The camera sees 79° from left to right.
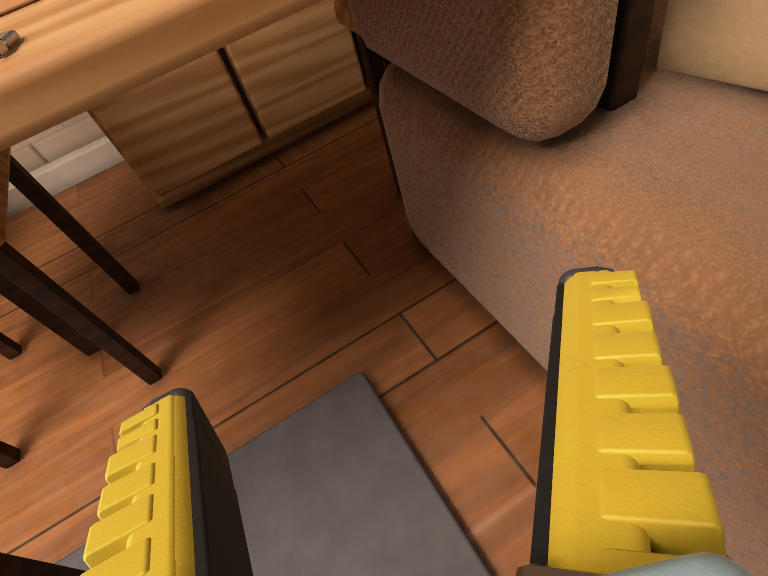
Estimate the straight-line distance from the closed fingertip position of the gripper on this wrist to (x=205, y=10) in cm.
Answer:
23.5

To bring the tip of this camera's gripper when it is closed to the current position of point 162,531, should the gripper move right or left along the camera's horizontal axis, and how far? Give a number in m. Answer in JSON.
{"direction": "left", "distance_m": 0.039}

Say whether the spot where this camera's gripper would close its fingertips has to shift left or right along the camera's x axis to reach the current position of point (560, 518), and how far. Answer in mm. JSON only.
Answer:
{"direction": "right", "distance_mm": 24}

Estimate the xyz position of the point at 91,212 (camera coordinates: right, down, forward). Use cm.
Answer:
(-95.3, -24.6, 151.6)

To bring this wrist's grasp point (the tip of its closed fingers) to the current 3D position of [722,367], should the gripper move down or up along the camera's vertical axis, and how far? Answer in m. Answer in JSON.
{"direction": "down", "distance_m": 0.045}

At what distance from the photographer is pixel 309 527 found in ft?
2.42

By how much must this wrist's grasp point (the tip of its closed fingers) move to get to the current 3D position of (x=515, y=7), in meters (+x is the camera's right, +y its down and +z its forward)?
(0.115, -0.270, 0.268)

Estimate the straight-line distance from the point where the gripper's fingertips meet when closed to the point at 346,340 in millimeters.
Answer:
842

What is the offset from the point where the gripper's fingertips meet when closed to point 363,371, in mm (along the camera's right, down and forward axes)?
(-40, 140, 779)

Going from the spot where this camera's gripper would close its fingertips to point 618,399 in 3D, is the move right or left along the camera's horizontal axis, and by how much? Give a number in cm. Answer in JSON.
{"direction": "right", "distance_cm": 4.0}

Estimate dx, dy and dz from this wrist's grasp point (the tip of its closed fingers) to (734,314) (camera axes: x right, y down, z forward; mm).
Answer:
(295, -3, 253)

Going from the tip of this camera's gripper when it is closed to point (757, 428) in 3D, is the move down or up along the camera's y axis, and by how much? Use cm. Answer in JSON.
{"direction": "down", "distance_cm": 9.8}

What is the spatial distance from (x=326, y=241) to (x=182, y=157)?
0.49 meters

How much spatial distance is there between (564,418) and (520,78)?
44.6cm

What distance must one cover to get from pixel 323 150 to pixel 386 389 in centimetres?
85.0

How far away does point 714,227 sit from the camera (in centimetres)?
41.9

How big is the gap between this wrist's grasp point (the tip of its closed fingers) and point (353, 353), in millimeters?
820

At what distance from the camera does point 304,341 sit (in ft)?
3.27

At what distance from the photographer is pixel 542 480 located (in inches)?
2.77

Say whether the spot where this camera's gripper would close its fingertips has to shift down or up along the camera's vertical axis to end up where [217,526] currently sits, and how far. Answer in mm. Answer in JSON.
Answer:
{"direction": "down", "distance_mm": 22}
